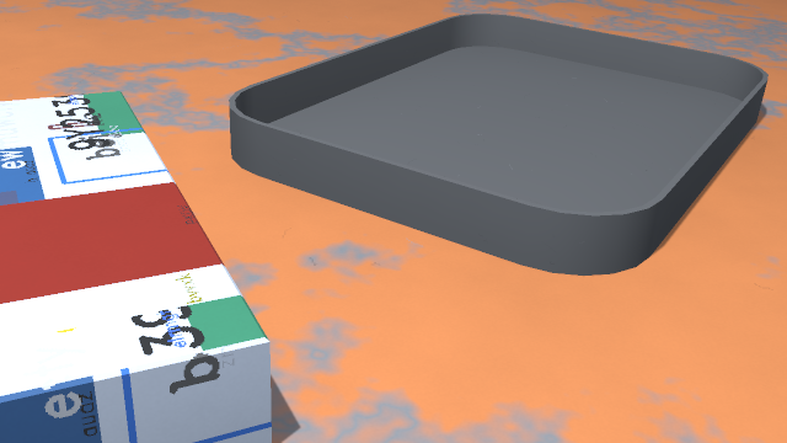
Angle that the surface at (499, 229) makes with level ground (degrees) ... 90
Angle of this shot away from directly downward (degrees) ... 63
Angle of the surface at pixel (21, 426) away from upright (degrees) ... 0
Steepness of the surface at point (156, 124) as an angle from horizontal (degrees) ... 0
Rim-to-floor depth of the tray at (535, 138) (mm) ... 18
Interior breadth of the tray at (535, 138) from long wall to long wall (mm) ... 161
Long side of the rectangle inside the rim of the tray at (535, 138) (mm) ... 218
